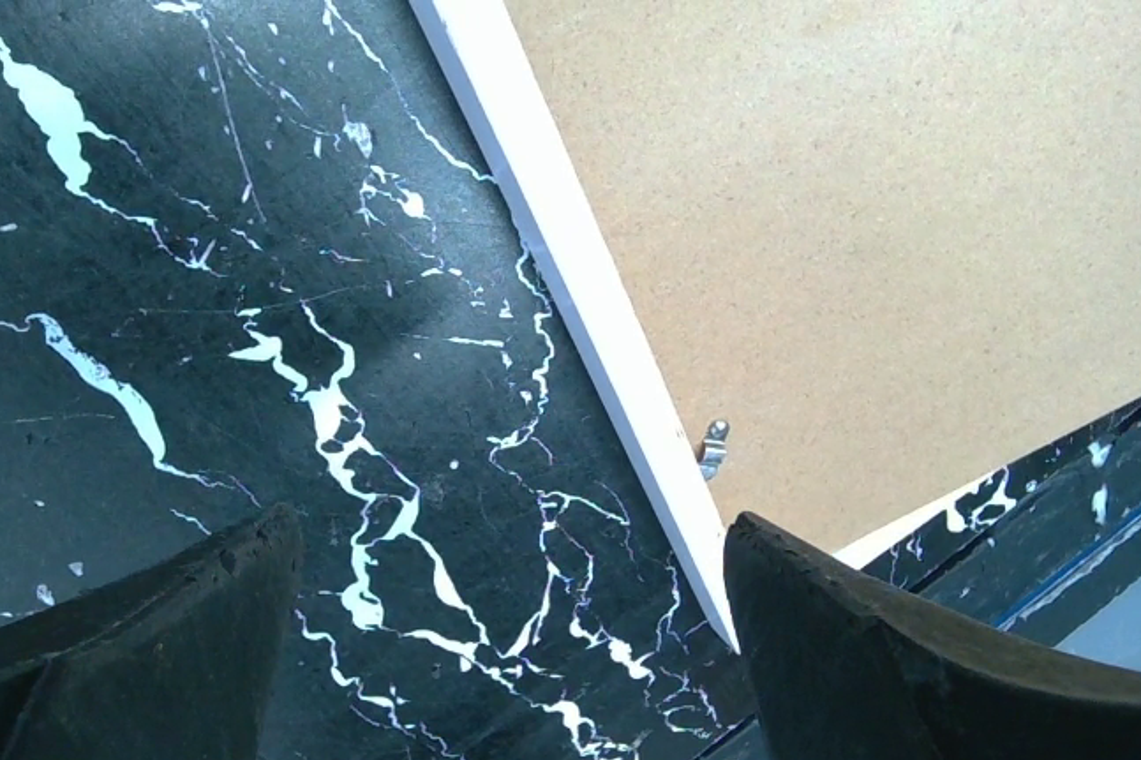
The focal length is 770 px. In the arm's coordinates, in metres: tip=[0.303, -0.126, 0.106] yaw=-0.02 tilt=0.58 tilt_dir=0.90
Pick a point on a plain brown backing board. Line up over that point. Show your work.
Plain brown backing board: pixel (939, 198)
Going straight down, the gripper lands at: (401, 372)
Offset right in the image: about 0.189 m
Offset up in the image: about 0.043 m
Image right, in the arm's axes = (cos(yaw), sin(yaw)) = (cos(-0.02), sin(-0.02)) = (1.000, -0.020)
Image up, in the arm's axes = (-sin(yaw), cos(yaw)) = (0.020, 1.000)
Move = offset right * image right + offset up * image up = 0.189 * (1.000, -0.020) + 0.043 * (0.020, 1.000) = (0.190, 0.039) m
Goal = tip + move = (0.303, -0.126) + (0.190, 0.039) = (0.493, -0.087) m
Length of the move = sqrt(0.190^2 + 0.039^2) = 0.194 m
Lined up already (within 0.02 m)? 0.194 >= 0.02, so no
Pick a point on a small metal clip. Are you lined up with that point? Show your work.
Small metal clip: pixel (715, 450)
Going straight down, the gripper lands at: (401, 372)
Offset right in the image: about 0.107 m
Offset up in the image: about -0.039 m
Image right, in the arm's axes = (cos(yaw), sin(yaw)) = (cos(-0.02), sin(-0.02)) = (1.000, -0.020)
Image up, in the arm's axes = (-sin(yaw), cos(yaw)) = (0.020, 1.000)
Move = offset right * image right + offset up * image up = 0.107 * (1.000, -0.020) + (-0.039) * (0.020, 1.000) = (0.106, -0.041) m
Goal = tip + move = (0.303, -0.126) + (0.106, -0.041) = (0.409, -0.167) m
Length of the move = sqrt(0.106^2 + (-0.041)^2) = 0.114 m
Lined up (within 0.02 m)? 0.114 >= 0.02, so no
